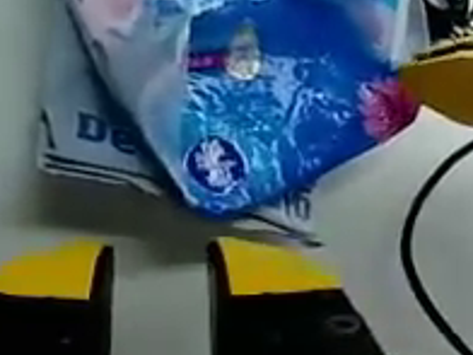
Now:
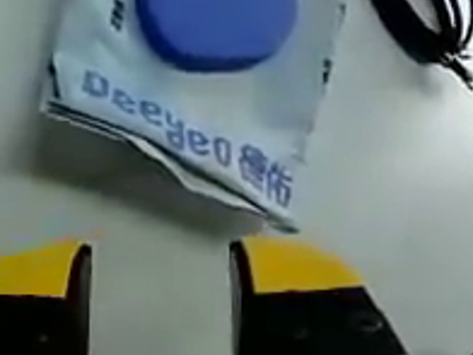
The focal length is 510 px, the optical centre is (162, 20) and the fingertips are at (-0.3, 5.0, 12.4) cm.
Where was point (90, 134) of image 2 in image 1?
[91, 182]
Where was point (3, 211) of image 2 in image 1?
[15, 247]
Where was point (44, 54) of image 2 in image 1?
[37, 100]
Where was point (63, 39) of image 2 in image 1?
[53, 82]
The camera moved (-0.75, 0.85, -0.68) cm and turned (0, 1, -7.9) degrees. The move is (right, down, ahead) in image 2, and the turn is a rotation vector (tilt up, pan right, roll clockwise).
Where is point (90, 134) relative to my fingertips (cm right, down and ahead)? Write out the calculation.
Match in image 1: (91, 182)
Lens distortion: too large to triangulate
Depth ≈ 16.5 cm
Right of the camera = (x - centre x) · depth / focal length = (90 - 162) · 16.5 / 510 = -2.3 cm
Down from the camera = (y - centre y) · depth / focal length = (134 - 20) · 16.5 / 510 = 3.7 cm
From the fingertips = (right, down, depth) - fingertips = (-2.3, 3.7, 16.5) - (-0.3, 5.0, 12.4) = (-2.0, -1.3, 4.1) cm
Is that point where the fingertips would close? no
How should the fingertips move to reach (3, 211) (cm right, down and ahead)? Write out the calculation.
Match in image 1: (15, 247)
Lens distortion: too large to triangulate
Depth ≈ 14.0 cm
Right of the camera ≈ -4.8 cm
Down from the camera ≈ 5.7 cm
From the fingertips = (right, down, depth) - fingertips = (-4.8, 5.7, 14.0) - (-0.3, 5.0, 12.4) = (-4.5, 0.7, 1.6) cm
Is that point where the fingertips would close? no
